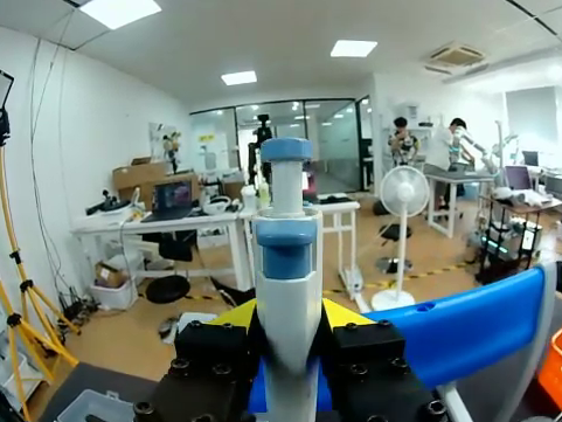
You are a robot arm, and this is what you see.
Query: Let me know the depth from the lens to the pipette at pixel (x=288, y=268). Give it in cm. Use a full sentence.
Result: Relative to the camera, the pipette at pixel (x=288, y=268) sits at a depth of 8.4 centimeters.
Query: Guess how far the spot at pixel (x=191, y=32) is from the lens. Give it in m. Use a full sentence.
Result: The z-distance from the camera to the spot at pixel (x=191, y=32) is 2.126 meters.
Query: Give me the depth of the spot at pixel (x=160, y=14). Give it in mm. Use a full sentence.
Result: Seen from the camera, the spot at pixel (x=160, y=14) lies at a depth of 1600 millimeters.
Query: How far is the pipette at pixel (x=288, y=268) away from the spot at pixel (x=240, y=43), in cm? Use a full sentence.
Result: Between the pipette at pixel (x=288, y=268) and the spot at pixel (x=240, y=43), the distance is 344.9 centimeters.
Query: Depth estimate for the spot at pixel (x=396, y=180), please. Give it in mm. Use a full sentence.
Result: The depth of the spot at pixel (x=396, y=180) is 1503 millimeters.
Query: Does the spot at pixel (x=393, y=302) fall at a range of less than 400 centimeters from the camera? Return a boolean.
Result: True
